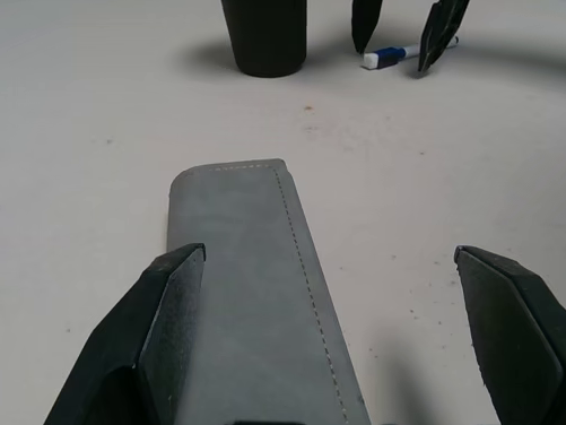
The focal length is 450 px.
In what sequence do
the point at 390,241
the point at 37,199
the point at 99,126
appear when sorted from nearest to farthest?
the point at 390,241 → the point at 37,199 → the point at 99,126

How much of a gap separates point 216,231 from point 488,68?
0.303 meters

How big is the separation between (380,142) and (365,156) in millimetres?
20

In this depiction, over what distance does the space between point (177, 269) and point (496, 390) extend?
74 mm

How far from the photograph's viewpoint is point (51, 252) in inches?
7.91

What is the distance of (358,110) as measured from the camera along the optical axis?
0.307m

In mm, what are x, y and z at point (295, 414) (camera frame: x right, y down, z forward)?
(3, 52, 115)

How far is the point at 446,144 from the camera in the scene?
269mm

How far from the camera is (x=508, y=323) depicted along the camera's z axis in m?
0.090

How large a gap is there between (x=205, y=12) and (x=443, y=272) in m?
0.436

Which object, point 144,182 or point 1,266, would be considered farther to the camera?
point 144,182

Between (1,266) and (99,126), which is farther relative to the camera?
(99,126)

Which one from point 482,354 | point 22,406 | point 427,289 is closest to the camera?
point 482,354

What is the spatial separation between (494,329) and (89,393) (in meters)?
0.081

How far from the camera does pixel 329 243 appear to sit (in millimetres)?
202

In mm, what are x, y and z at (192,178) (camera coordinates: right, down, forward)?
(-40, -15, 199)

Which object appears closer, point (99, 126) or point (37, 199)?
point (37, 199)

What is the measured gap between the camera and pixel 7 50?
0.416 m

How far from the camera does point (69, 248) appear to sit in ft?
0.667

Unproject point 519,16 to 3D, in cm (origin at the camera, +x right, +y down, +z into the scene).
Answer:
(25.9, -21.5, 47.7)

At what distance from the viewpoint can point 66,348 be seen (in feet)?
0.528

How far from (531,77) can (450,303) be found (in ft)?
0.858

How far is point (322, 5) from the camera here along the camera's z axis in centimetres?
52.5
